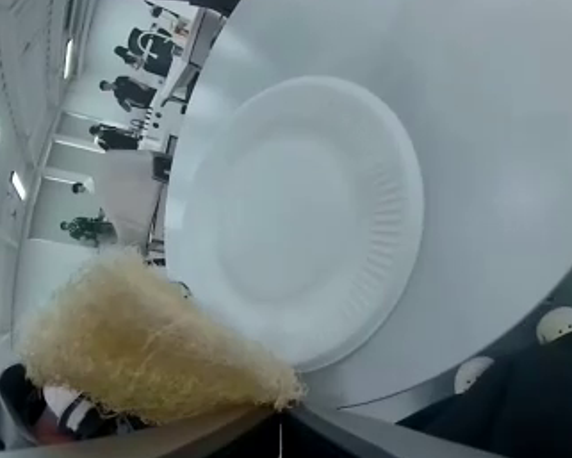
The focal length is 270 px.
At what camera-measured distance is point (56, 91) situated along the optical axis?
189.19 inches

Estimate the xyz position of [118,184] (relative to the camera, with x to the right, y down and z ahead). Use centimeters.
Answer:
(-65.7, -19.3, 97.8)

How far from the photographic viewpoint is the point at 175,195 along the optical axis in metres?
0.404

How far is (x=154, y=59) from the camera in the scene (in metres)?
1.937

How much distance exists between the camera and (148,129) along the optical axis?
4211 mm

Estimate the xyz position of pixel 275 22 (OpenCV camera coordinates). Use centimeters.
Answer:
(-1.1, -21.8, 25.6)

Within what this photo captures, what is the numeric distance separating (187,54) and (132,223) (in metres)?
1.416

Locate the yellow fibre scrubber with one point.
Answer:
(141,346)

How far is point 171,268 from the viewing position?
1.116 ft

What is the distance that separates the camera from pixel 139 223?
1.082m

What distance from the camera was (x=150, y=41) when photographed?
73.12 inches

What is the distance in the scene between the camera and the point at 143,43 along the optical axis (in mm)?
1923

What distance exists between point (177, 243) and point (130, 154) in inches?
29.12
